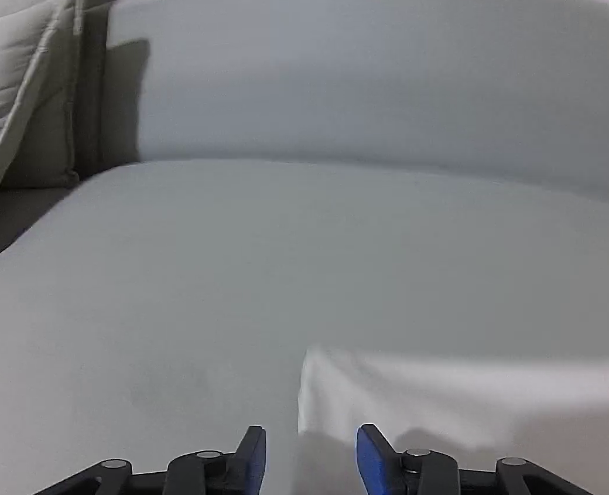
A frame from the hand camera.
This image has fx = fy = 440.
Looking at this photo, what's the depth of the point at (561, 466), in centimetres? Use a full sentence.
The point at (561, 466) has a depth from the camera of 17.3 centimetres.
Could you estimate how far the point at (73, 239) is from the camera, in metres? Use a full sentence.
The distance between the lens and the point at (73, 239) is 0.427 metres.
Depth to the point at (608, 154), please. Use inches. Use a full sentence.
The point at (608, 154) is at a depth of 17.3 inches.
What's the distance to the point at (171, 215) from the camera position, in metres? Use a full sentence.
Looking through the camera, the point at (171, 215) is about 0.431 metres away.
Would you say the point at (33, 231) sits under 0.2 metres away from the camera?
No
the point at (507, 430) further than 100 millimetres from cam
Yes
